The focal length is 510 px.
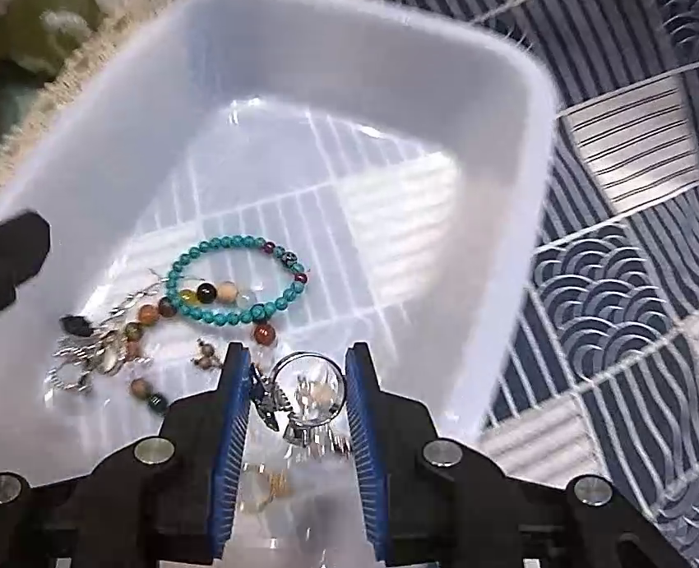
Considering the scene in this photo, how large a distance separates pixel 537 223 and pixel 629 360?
0.342 ft

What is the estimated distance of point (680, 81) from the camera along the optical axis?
9.07 inches

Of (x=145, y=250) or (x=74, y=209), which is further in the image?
(x=145, y=250)

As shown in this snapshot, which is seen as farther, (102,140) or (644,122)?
(644,122)

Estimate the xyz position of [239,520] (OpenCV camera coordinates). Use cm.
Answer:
(-4.4, 10.2, 19.5)

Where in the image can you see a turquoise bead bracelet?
(238, 277)

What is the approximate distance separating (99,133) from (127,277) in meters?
0.074

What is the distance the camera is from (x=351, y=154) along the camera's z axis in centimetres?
27.7

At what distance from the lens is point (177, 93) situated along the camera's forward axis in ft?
0.839

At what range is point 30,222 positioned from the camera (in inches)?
4.31

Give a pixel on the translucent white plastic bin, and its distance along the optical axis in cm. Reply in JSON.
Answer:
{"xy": [509, 139], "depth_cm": 21.5}

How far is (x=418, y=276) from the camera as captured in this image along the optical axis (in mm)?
246

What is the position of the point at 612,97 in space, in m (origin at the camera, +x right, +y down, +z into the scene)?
(0.159, -0.104, 0.257)

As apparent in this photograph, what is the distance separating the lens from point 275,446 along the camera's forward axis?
0.690 feet

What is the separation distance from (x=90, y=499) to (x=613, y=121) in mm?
309

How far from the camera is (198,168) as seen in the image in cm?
27.1

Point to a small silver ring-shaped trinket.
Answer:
[311, 393]

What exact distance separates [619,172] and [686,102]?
6.2cm

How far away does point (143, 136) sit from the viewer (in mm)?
242
